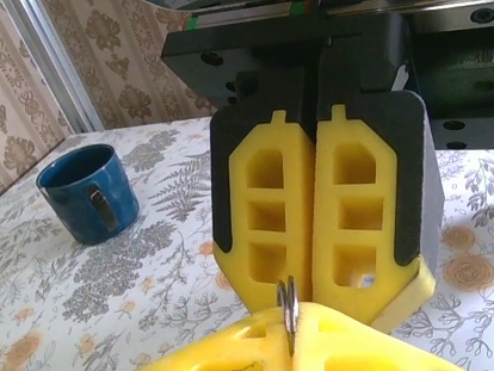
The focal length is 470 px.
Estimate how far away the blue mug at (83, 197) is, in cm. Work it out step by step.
True span ≈ 8.2 cm
Edges: (56, 211), (126, 176)
Apparent span = √((126 − 56)² + (211 − 176)²) = 78 px
Distance = focal length × true span / apparent span = 470 × 8.2 / 78 = 49.4 cm
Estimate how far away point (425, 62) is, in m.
0.133
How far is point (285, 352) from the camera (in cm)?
7.2
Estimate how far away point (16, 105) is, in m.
0.765
